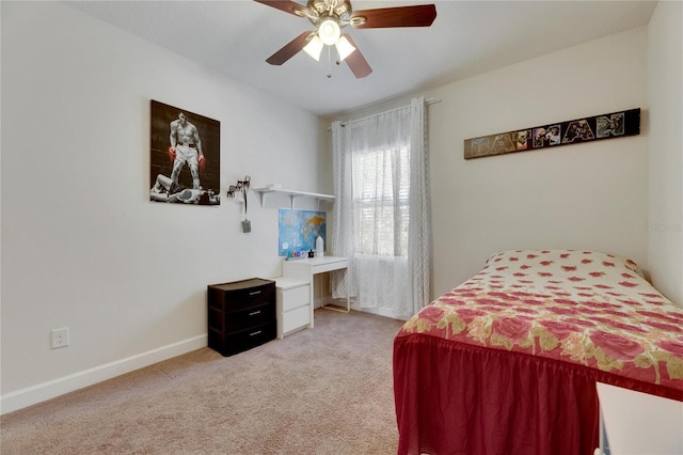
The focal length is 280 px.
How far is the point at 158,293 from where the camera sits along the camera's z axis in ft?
7.72

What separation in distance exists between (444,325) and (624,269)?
67.3 inches

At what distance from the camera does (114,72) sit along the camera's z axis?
2131 mm

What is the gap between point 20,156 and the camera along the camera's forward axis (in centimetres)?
175

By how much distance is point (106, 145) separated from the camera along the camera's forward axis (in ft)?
6.83

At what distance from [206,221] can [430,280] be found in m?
2.40

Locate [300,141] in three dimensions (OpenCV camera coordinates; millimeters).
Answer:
(-529, -1107, 3652)

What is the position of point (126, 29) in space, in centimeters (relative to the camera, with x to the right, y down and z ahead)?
(-164, -151, 217)

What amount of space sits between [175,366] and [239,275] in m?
0.96

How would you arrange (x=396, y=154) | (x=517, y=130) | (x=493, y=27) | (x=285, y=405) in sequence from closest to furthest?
(x=285, y=405)
(x=493, y=27)
(x=517, y=130)
(x=396, y=154)

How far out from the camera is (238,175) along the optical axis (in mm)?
2930

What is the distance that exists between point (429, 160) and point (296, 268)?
76.5 inches

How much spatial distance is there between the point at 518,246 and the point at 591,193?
70cm

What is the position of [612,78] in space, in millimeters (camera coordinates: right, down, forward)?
(2194, -1207, 2299)

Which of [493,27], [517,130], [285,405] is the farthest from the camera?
[517,130]

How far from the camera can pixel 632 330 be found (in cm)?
108

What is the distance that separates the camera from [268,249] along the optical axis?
3.23m

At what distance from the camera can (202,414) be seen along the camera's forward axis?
166cm

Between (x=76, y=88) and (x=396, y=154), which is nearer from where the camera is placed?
(x=76, y=88)

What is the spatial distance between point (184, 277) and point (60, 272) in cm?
80

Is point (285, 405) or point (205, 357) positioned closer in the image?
point (285, 405)

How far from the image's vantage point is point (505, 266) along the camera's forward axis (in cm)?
235
